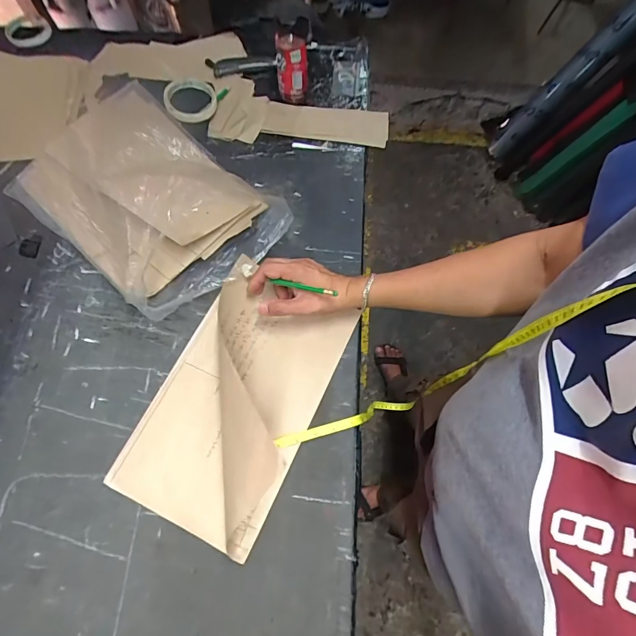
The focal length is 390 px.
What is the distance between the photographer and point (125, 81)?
75.1 cm

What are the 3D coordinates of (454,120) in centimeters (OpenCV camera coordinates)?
(68.4, -99.1, 194.5)

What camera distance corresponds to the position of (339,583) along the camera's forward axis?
1.490 ft

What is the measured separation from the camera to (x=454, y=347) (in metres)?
1.517

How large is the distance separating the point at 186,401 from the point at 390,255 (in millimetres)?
1298

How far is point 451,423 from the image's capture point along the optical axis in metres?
0.408

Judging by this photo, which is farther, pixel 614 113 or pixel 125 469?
pixel 614 113

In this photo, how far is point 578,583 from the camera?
0.220 meters

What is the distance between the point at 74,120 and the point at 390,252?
126.9cm

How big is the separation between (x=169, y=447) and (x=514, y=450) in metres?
0.411

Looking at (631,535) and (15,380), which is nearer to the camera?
(631,535)

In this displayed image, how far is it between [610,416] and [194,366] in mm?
471

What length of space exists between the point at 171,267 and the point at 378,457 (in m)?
1.063

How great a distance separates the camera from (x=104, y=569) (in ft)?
1.525

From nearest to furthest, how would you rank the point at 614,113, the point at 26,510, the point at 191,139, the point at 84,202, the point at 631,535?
the point at 631,535, the point at 26,510, the point at 84,202, the point at 191,139, the point at 614,113

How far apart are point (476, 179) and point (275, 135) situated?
1.424 metres

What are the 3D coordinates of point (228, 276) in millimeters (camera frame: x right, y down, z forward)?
(-127, -59, 552)

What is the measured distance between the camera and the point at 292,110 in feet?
2.642

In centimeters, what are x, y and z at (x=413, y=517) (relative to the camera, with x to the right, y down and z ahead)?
(17.0, 35.6, 68.9)

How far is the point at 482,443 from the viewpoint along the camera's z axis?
348mm

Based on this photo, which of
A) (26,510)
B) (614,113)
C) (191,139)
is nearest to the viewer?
(26,510)

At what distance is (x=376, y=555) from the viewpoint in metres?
1.249

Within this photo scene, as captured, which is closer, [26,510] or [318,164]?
[26,510]
